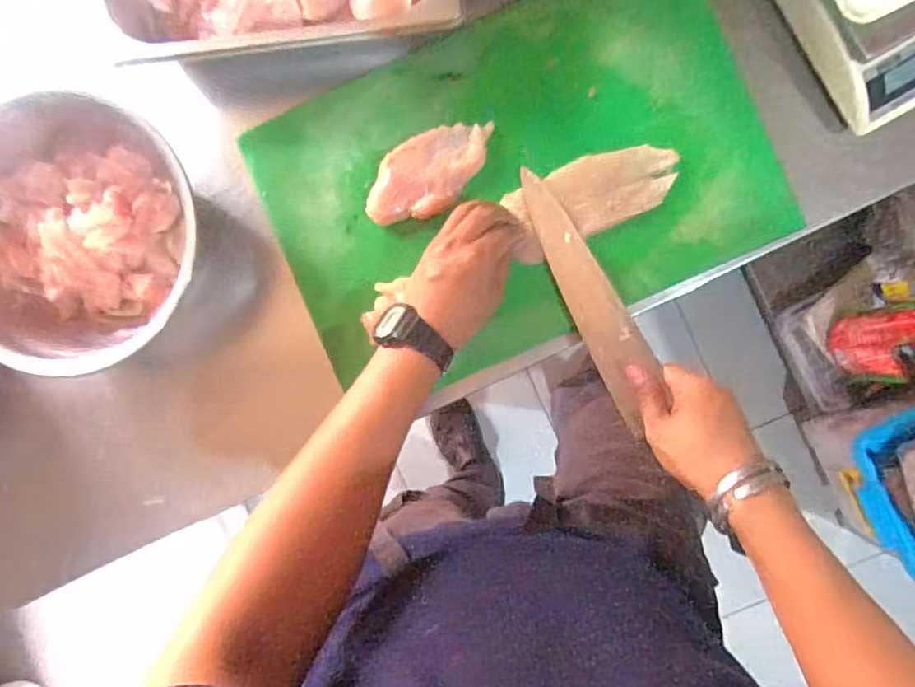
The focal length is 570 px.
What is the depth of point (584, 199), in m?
0.51
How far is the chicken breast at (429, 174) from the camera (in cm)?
53.2
